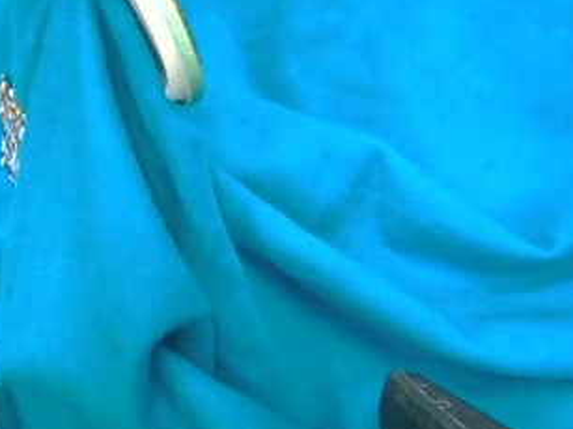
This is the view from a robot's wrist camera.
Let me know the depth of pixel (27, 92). 13.9 centimeters
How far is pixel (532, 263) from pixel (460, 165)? 3.6 centimeters
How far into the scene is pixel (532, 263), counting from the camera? 19.5 centimeters
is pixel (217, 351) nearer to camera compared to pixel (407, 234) yep
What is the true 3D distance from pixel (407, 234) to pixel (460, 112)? 4.5 centimeters
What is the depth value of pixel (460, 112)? 22.5 centimeters
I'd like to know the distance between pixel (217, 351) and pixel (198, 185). 3.3 centimeters
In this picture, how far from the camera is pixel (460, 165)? 21.8 centimeters
